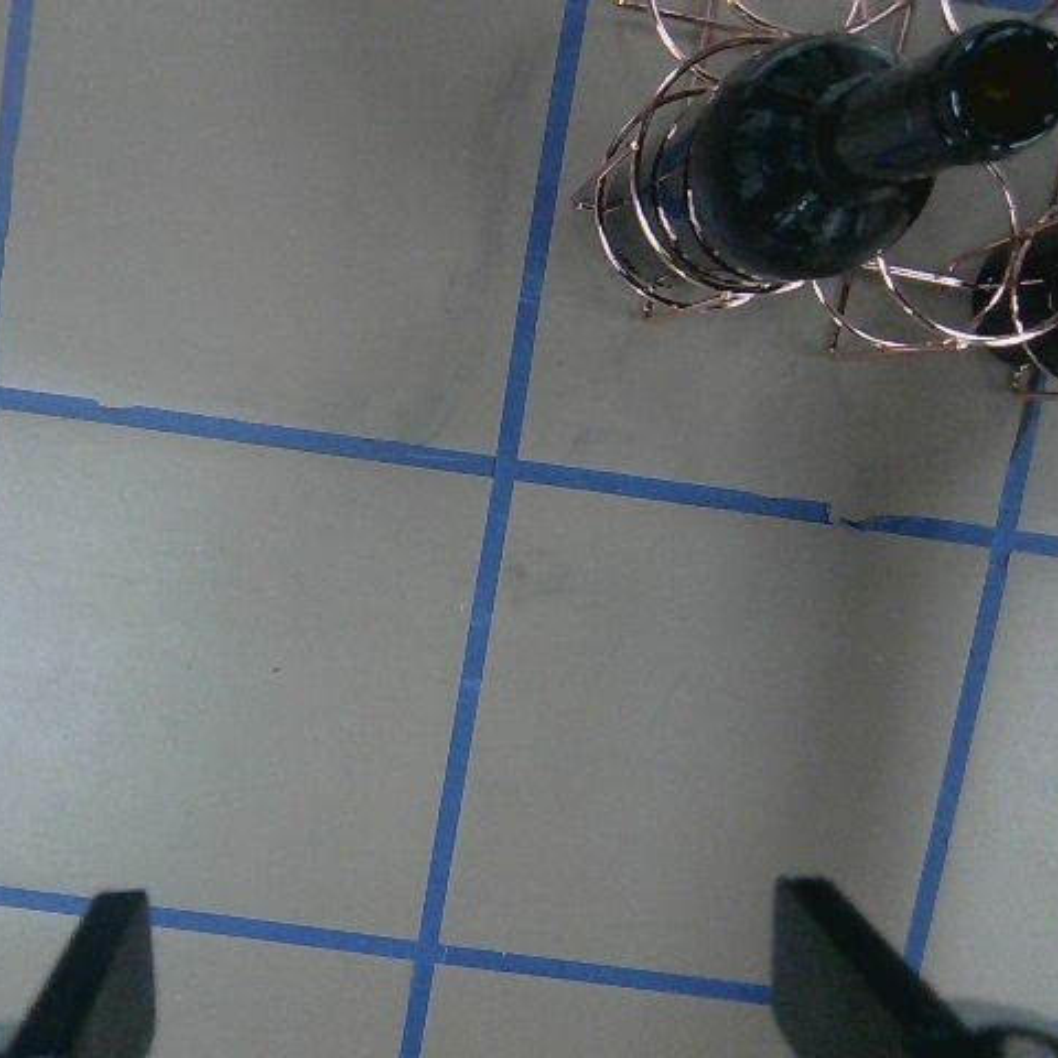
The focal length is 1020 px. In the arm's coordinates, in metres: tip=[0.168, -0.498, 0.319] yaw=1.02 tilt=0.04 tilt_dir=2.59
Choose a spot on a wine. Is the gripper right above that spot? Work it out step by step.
Wine: pixel (799, 170)
Spot straight below the gripper: (407, 615)
Offset right in the image ≈ 0.109 m
Offset up in the image ≈ 0.151 m
Image right, in the arm's axes = (cos(yaw), sin(yaw)) = (cos(1.02), sin(1.02)) = (0.523, 0.852)
Image up, in the arm's axes = (-sin(yaw), cos(yaw)) = (-0.852, 0.523)
Move = offset right * image right + offset up * image up = 0.109 * (0.523, 0.852) + 0.151 * (-0.852, 0.523) = (-0.072, 0.172) m
Target = tip + move = (0.168, -0.498) + (-0.072, 0.172) = (0.096, -0.326) m
Length of the move = sqrt((-0.072)^2 + 0.172^2) = 0.186 m
Lined up (within 0.02 m)? 0.186 >= 0.02, so no
